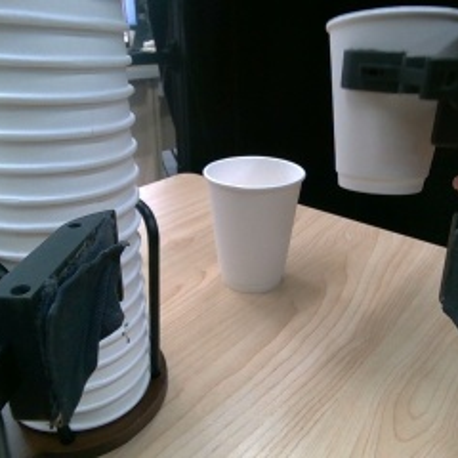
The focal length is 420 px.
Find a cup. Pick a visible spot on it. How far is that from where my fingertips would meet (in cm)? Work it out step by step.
Where the fingertips would meet: pixel (276, 236), depth ≈ 11.2 cm
Cup: pixel (252, 207), depth ≈ 33.8 cm
Forward = object depth − fingertip depth = 33.8 − 11.2 = 22.6 cm
Right of the fingertips ≈ 0.1 cm
Down from the fingertips ≈ -2.0 cm
Straight-line distance = √(forward² + right² + down²) = √(22.6² + 0.1² + (-2.0)²) = 22.7 cm
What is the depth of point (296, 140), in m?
1.368
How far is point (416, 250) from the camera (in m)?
0.463
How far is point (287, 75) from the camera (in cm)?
133.6
